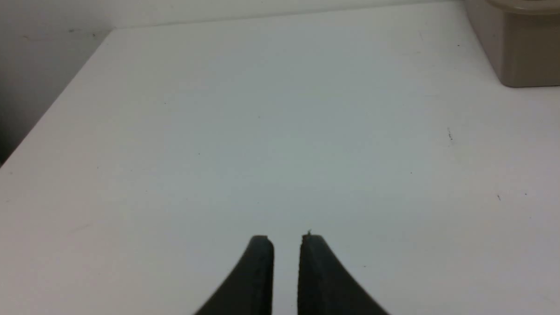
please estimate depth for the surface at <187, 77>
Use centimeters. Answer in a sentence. In camera coordinates, the surface at <187, 77> has a depth of 46.3 cm.
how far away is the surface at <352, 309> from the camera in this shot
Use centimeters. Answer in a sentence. The range from the camera to the surface at <352, 309> is 7.9 cm.
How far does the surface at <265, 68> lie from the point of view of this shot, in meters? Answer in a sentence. Along the camera's viewing axis, the surface at <265, 68> is 0.462 m out.
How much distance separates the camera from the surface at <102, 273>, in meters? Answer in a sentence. From the lens, the surface at <102, 273> is about 0.275 m away.
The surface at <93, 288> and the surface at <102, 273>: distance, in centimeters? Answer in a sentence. The real-world distance between the surface at <93, 288> and the surface at <102, 273> is approximately 1.1 cm.
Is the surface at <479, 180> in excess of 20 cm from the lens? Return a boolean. True
